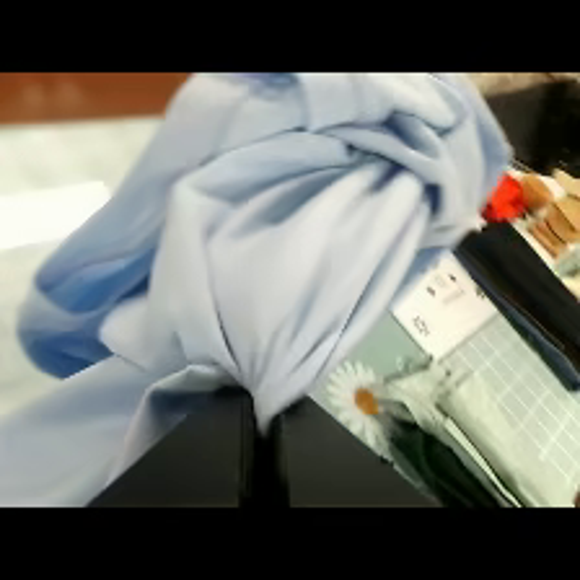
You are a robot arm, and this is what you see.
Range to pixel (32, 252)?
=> Approximately 63.1 cm.
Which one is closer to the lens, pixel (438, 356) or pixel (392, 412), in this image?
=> Pixel (392, 412) is nearer.
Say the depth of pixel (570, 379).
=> Maybe 105.6 cm.
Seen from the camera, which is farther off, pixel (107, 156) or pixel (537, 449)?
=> Farther: pixel (537, 449)
